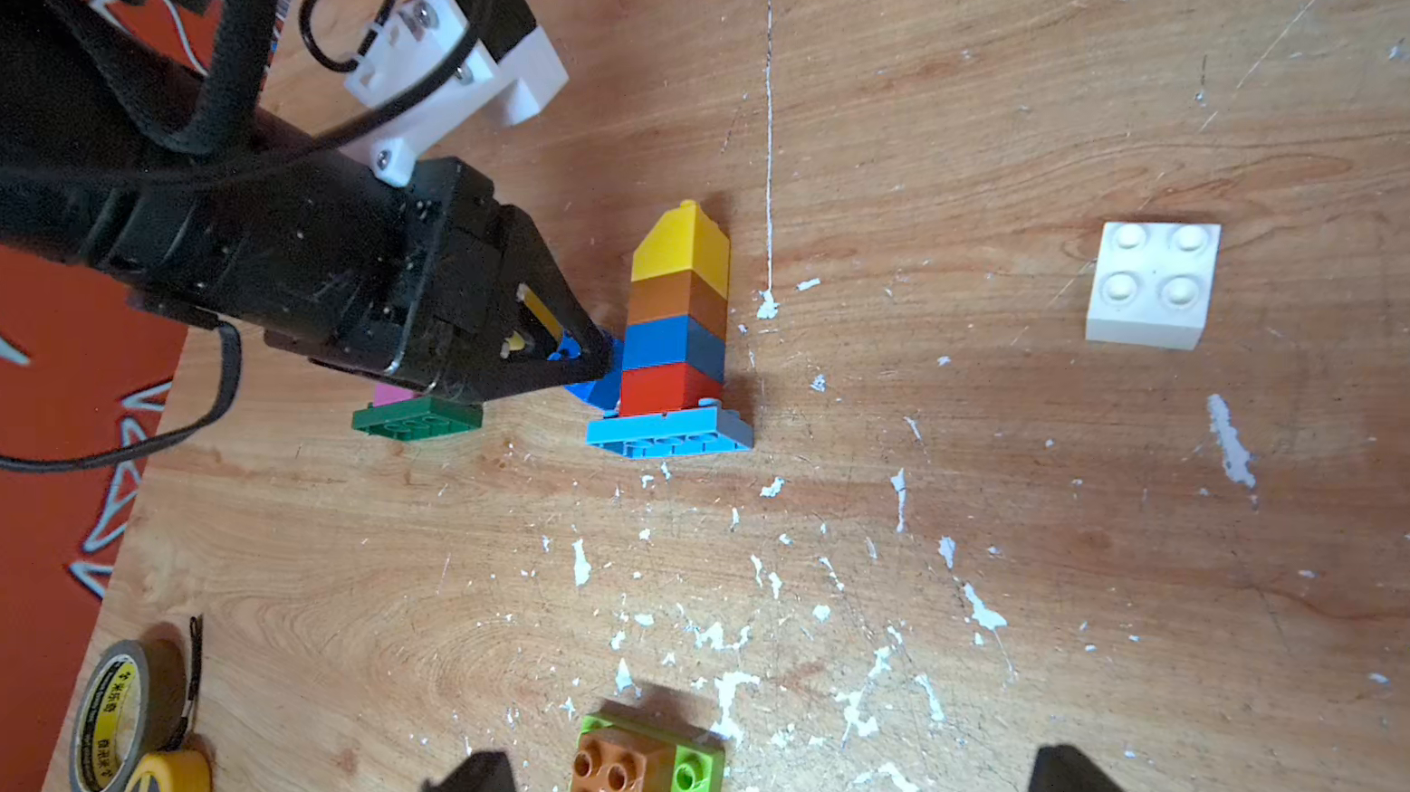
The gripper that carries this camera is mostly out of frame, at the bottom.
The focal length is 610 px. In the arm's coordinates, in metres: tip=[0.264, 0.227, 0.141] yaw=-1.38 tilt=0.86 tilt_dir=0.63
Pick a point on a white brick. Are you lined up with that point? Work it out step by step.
White brick: pixel (1154, 282)
Spot straight below the gripper: (939, 702)
Offset right in the image ≈ 0.078 m
Offset up in the image ≈ 0.119 m
Image right, in the arm's axes = (cos(yaw), sin(yaw)) = (cos(-1.38), sin(-1.38)) = (0.190, -0.982)
Image up, in the arm's axes = (-sin(yaw), cos(yaw)) = (0.982, 0.190)
Move = offset right × image right + offset up × image up = 0.078 × (0.190, -0.982) + 0.119 × (0.982, 0.190) = (0.132, -0.054) m
New position = tip + move = (0.264, 0.227) + (0.132, -0.054) = (0.396, 0.173) m
Length of the move = √(0.132² + (-0.054)²) = 0.143 m
Lined up (within 0.02 m)? 0.143 ≥ 0.02, so no
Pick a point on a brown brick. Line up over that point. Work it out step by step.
Brown brick: pixel (610, 789)
Spot straight below the gripper: (939, 702)
Offset right in the image ≈ -0.111 m
Offset up in the image ≈ -0.031 m
Image right, in the arm's axes = (cos(yaw), sin(yaw)) = (cos(-1.38), sin(-1.38)) = (0.190, -0.982)
Image up, in the arm's axes = (-sin(yaw), cos(yaw)) = (0.982, 0.190)
Move = offset right × image right + offset up × image up = -0.111 × (0.190, -0.982) + (-0.031) × (0.982, 0.190) = (-0.052, 0.103) m
New position = tip + move = (0.264, 0.227) + (-0.052, 0.103) = (0.212, 0.330) m
Length of the move = √((-0.052)² + 0.103²) = 0.115 m
Lined up before the move (within 0.02 m)? 0.115 ≥ 0.02, so no
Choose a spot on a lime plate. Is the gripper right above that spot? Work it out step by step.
Lime plate: pixel (696, 789)
Spot straight below the gripper: (939, 702)
Offset right in the image ≈ -0.089 m
Offset up in the image ≈ -0.033 m
Image right, in the arm's axes = (cos(yaw), sin(yaw)) = (cos(-1.38), sin(-1.38)) = (0.190, -0.982)
Image up, in the arm's axes = (-sin(yaw), cos(yaw)) = (0.982, 0.190)
Move = offset right × image right + offset up × image up = -0.089 × (0.190, -0.982) + (-0.033) × (0.982, 0.190) = (-0.049, 0.081) m
New position = tip + move = (0.264, 0.227) + (-0.049, 0.081) = (0.215, 0.308) m
Length of the move = √((-0.049)² + 0.081²) = 0.095 m
Lined up (within 0.02 m)? 0.095 ≥ 0.02, so no
